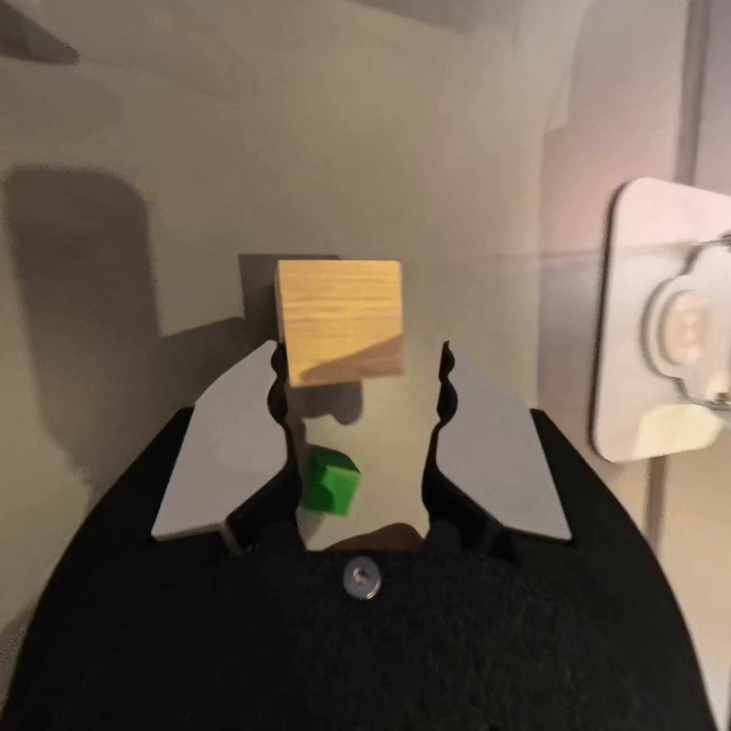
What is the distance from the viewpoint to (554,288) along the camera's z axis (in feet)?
0.738

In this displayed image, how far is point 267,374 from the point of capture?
0.102 m

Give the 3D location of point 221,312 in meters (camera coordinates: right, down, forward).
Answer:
(-0.075, -0.027, 0.159)

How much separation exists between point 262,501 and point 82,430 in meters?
0.139

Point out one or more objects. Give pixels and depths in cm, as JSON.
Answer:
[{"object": "small green cube", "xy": [330, 488], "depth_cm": 16.2}]

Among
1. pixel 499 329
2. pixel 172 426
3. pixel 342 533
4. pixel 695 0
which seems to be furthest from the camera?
pixel 695 0

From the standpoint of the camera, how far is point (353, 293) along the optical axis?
0.404 feet

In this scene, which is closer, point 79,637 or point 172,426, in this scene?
point 79,637

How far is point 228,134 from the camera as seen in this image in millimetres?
151

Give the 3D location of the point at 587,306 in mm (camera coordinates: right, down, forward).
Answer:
(171, -46, 236)

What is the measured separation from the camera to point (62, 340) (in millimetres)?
140

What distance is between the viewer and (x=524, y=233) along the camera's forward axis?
21.2 cm

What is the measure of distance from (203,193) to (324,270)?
8.6 cm

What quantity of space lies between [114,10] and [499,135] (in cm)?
20.5

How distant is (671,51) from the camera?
0.234 meters

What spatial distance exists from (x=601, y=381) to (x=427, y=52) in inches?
10.00

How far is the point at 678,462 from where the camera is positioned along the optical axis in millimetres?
292

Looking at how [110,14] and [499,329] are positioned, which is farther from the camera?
[499,329]
